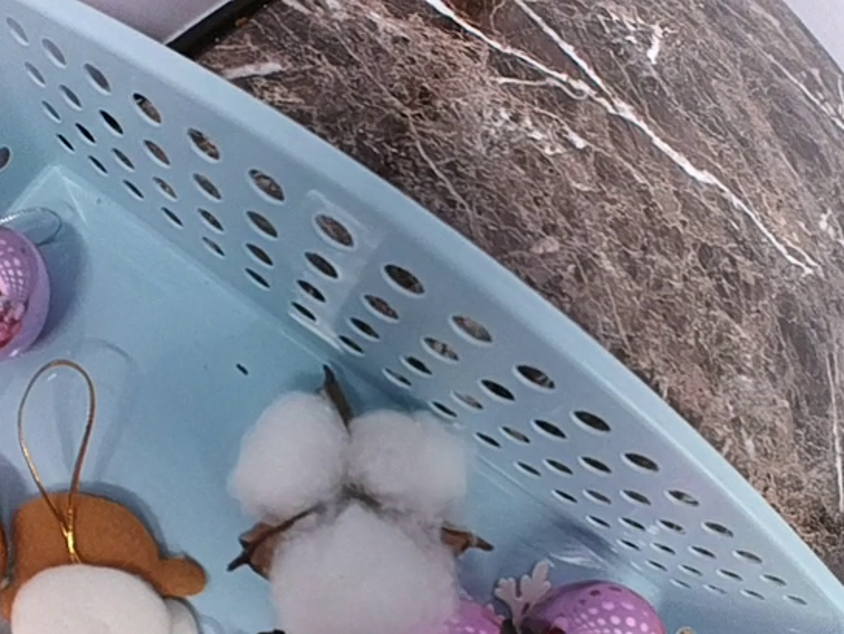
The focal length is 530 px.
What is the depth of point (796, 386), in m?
0.21
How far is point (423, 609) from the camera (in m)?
0.11
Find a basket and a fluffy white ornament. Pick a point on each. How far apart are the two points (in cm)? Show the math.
Basket: pixel (231, 258), depth ≈ 12.9 cm
Fluffy white ornament: pixel (290, 464), depth ≈ 12.3 cm
Gap across the image ≈ 5.3 cm
Depth gap = 12.9 - 12.3 = 0.6 cm
Straight-line distance = √(gap across the image² + depth gap²) = √(5.3² + 0.6²) = 5.3 cm
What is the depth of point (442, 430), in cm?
13.4
